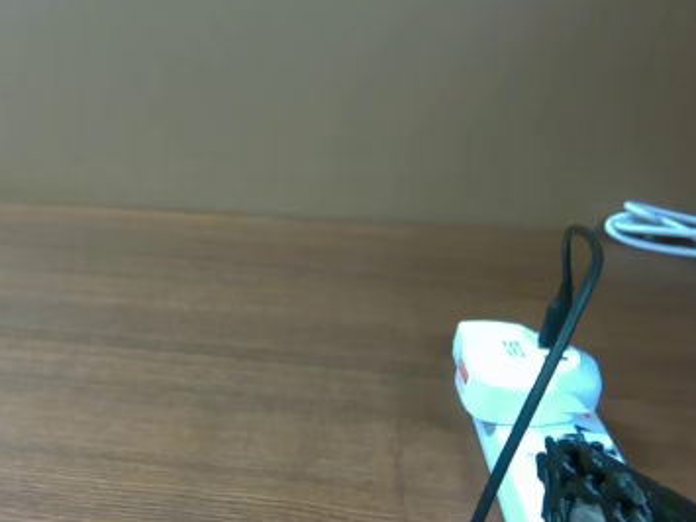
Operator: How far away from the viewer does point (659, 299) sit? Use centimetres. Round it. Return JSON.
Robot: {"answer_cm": 56}
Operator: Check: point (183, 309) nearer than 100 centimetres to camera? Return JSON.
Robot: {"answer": true}
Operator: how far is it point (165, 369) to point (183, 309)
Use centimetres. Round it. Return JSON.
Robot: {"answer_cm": 7}
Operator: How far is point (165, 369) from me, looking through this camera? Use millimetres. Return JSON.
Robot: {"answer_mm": 405}
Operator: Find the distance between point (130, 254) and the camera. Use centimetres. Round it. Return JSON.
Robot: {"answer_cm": 53}
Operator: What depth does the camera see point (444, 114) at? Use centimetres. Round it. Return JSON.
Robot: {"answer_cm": 61}
